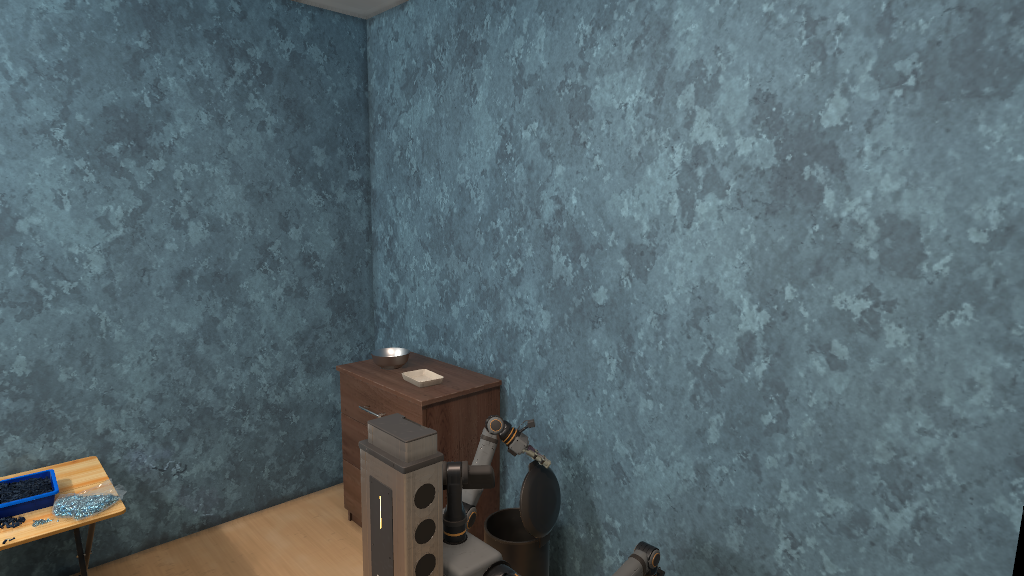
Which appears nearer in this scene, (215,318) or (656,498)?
(656,498)

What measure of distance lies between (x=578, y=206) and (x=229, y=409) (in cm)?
193.3

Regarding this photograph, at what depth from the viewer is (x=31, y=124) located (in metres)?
2.183

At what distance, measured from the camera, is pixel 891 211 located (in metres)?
1.419

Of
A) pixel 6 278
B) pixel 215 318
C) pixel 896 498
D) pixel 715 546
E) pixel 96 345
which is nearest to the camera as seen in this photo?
pixel 896 498

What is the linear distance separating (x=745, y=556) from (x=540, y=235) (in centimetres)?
129.1

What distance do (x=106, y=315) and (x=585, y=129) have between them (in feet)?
6.823

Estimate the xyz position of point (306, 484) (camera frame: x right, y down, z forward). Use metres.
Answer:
(-1.092, 1.044, 3.092)

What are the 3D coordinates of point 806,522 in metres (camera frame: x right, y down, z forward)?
(0.826, 0.657, 1.631)

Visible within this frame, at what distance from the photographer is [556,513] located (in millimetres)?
2124

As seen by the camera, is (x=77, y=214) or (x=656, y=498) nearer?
(x=656, y=498)

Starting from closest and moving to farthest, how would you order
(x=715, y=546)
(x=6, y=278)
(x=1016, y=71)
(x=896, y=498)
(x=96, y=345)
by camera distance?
(x=1016, y=71) → (x=896, y=498) → (x=715, y=546) → (x=6, y=278) → (x=96, y=345)

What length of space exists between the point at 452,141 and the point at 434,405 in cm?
117.4

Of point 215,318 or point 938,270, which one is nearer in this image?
point 938,270

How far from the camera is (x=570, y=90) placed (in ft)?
6.924

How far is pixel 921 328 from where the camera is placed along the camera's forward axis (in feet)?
4.576

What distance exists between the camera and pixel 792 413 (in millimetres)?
1633

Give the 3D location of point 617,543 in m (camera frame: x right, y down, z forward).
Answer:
(0.387, 0.937, 2.133)

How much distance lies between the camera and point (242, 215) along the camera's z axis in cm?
273.3

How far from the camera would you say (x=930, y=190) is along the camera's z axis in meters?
1.359

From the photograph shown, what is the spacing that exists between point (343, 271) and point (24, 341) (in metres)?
1.343

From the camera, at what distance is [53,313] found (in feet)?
7.494

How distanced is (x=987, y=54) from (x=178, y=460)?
3.177m
